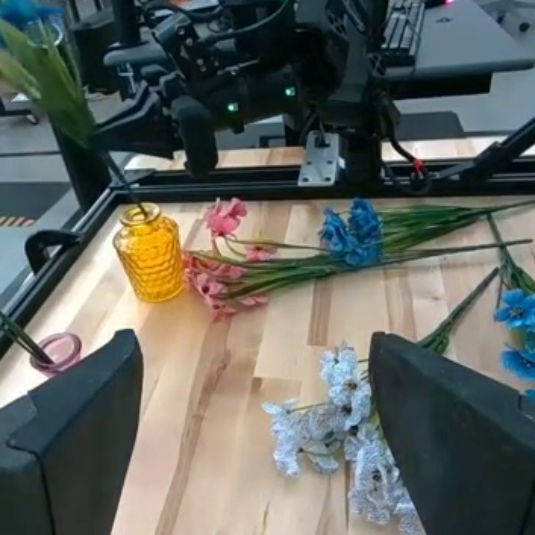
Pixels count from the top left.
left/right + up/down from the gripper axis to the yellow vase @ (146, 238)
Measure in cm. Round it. Left 8 cm / down 9 cm.
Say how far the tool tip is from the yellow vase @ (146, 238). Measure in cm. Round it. 42 cm.
